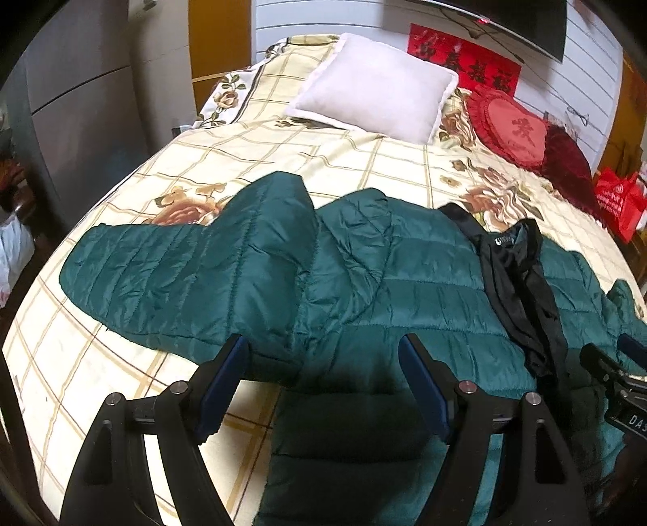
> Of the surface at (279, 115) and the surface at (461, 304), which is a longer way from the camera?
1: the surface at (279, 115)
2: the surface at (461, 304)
1: the surface at (279, 115)
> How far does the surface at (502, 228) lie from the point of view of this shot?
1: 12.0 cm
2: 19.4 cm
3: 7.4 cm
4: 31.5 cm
4: 31.5 cm
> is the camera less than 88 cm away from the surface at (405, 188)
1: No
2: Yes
2: Yes
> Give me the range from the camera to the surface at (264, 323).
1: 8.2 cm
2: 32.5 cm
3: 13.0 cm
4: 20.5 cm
3: 13.0 cm
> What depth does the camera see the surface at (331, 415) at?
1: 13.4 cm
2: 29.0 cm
1: 13.4 cm
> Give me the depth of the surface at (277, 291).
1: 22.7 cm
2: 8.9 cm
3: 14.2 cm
3: 14.2 cm
